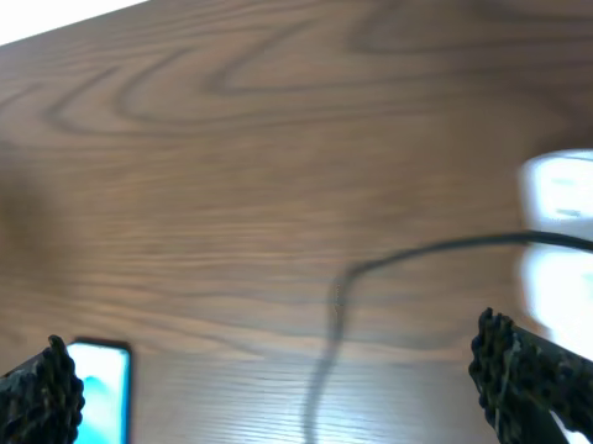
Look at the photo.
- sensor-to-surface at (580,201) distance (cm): 26.0
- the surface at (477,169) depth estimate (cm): 30.6
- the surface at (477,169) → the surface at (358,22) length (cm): 15.6
